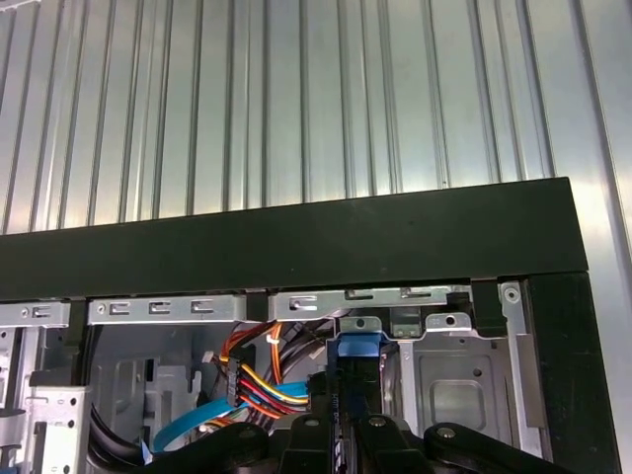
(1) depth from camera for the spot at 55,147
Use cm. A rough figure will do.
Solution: around 44cm
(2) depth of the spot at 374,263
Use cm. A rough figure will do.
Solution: around 15cm
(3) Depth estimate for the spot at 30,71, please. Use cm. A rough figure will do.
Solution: around 48cm
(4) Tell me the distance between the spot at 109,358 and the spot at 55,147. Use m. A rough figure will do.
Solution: around 0.32m
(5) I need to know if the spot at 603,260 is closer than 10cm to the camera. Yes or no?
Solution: no
